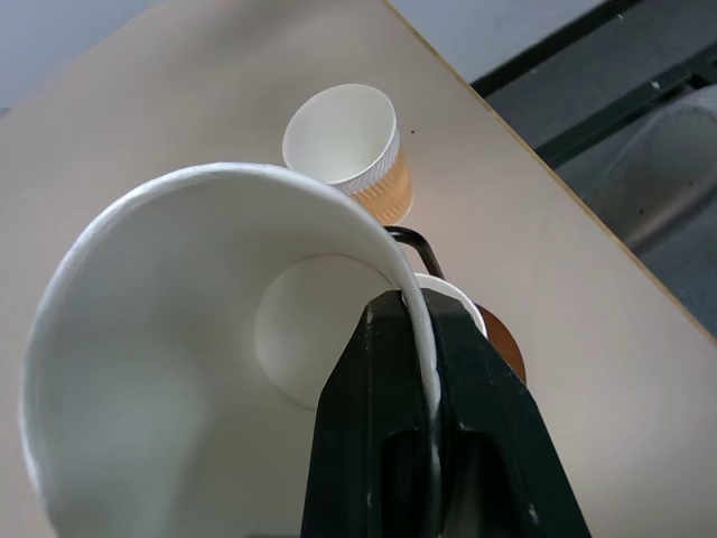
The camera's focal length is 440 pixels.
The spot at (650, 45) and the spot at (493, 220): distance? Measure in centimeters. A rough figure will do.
roughly 100 cm
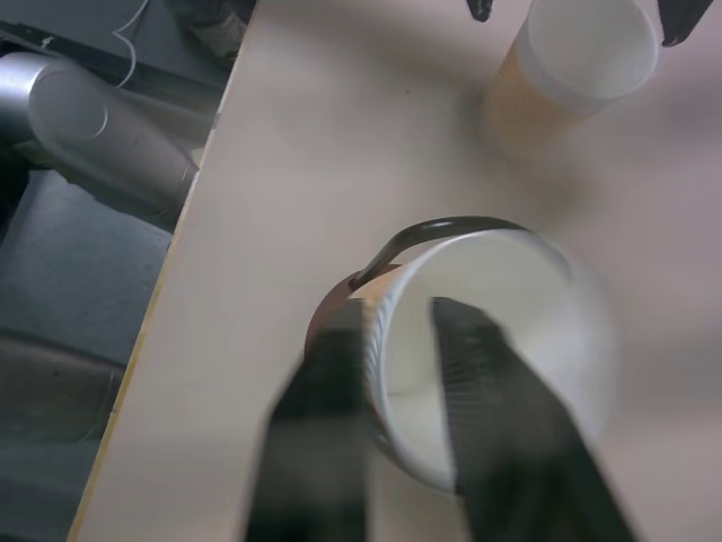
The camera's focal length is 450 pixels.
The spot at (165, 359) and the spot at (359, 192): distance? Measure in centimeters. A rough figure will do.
roughly 15 cm
